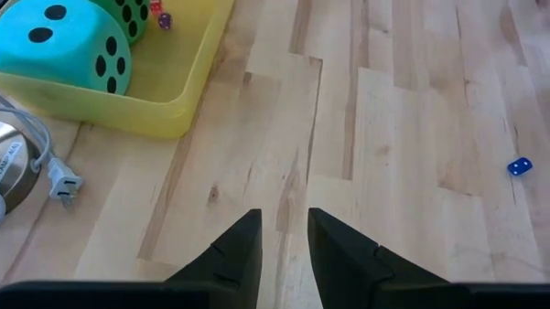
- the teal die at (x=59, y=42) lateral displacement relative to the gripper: 17 centimetres to the left
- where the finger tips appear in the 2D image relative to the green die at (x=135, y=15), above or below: below
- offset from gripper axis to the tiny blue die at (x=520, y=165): 25 centimetres to the right and 4 centimetres down
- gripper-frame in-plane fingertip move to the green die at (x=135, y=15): 15 centimetres to the left and 10 centimetres up
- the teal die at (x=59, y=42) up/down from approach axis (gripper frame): 7 centimetres up
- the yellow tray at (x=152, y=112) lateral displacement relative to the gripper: 10 centimetres to the left
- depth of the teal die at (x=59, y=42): 23 centimetres
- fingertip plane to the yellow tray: 15 centimetres
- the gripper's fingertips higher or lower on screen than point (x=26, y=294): higher
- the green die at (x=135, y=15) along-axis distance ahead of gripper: 26 centimetres
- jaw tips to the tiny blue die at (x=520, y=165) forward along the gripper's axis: 18 centimetres
